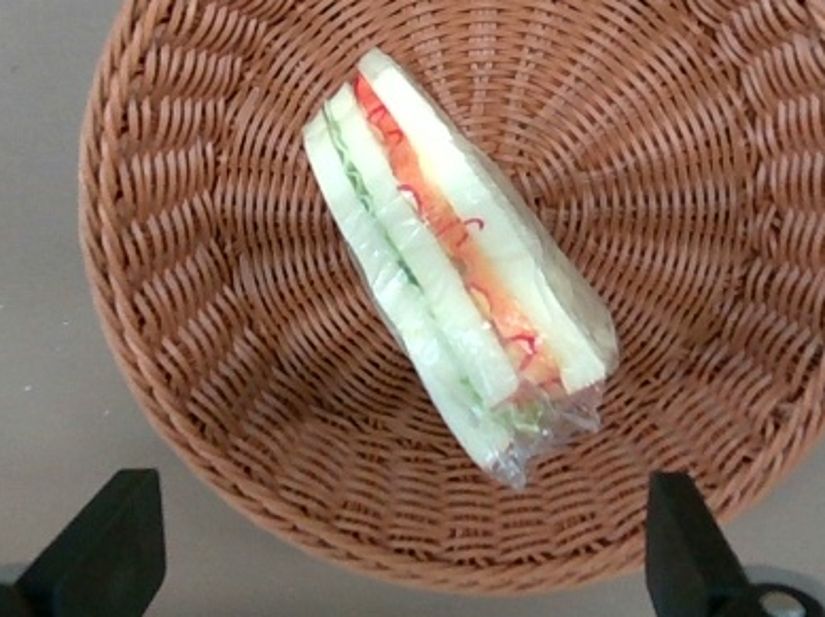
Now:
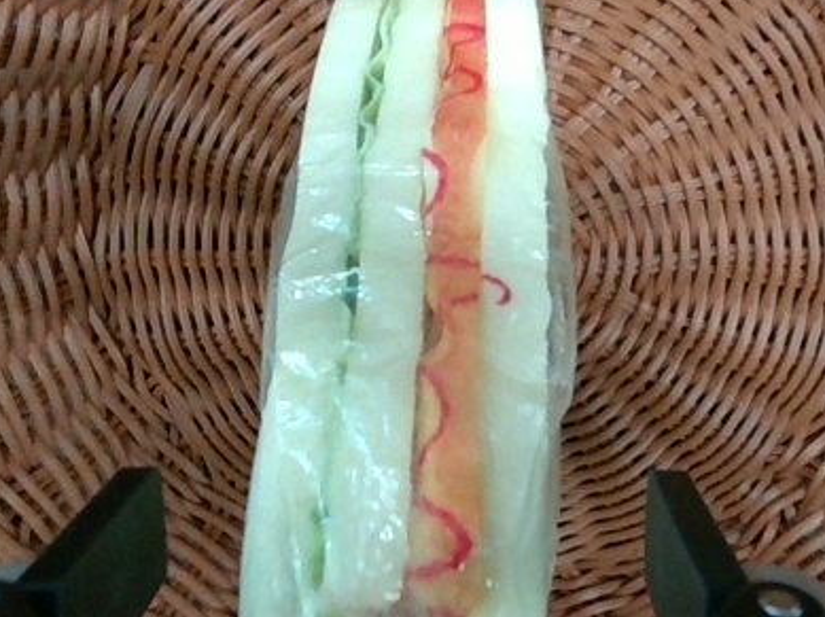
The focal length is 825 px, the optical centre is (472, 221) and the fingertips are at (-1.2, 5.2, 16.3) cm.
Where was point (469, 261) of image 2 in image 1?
[454, 221]
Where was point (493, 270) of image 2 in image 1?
[466, 216]
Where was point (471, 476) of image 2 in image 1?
[517, 311]
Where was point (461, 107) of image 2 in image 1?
[399, 152]
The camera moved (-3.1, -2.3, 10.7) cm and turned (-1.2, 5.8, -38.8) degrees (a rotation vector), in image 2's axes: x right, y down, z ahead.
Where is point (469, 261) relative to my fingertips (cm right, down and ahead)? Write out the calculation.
Same point in image 1: (454, 221)
Lens distortion: small
Corrected for the turn = (454, 221) rotated by (1.2, -5.8, 38.8) degrees = (386, 166)
Parallax in y = 166 - 261 = -95 px
Pixels from centre = 166 - 221 = -55 px
Depth = (focal length * move down - pixels from centre * move ahead) / parallax = (825 * (-2.3) - (-55) * 10.7) / (-95) = (-1897.5 - (-588.5)) / (-95) = -1309 / (-95) = 13.8 cm
Right of the camera = (x - centre x) * depth / focal length = (469 - 472) * 13.8 / 825 = -0.1 cm
Down from the camera = (y - centre y) * depth / focal length = (261 - 221) * 13.8 / 825 = 0.7 cm
Offset = (right, down, depth) - fingertips = (-0.1, 0.7, 13.8) - (-1.2, 5.2, 16.3) = (1.1, -4.5, -2.5) cm
Between the fingers? no
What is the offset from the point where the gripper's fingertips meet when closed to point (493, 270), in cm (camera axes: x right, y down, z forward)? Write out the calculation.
Same point in image 1: (466, 216)
Lens distortion: small
Corrected for the turn = (466, 216) rotated by (1.2, -5.8, 38.8) degrees = (399, 170)
Parallax in y = 170 - 270 = -100 px
Pixels from centre = 170 - 221 = -51 px
Depth = (focal length * move down - pixels from centre * move ahead) / parallax = (825 * (-2.3) - (-51) * 10.7) / (-100) = (-1897.5 - (-545.7)) / (-100) = -1351.8 / (-100) = 13.5 cm
Right of the camera = (x - centre x) * depth / focal length = (493 - 472) * 13.5 / 825 = 0.3 cm
Down from the camera = (y - centre y) * depth / focal length = (270 - 221) * 13.5 / 825 = 0.8 cm
Offset = (right, down, depth) - fingertips = (0.3, 0.8, 13.5) - (-1.2, 5.2, 16.3) = (1.5, -4.4, -2.8) cm
Between the fingers? no
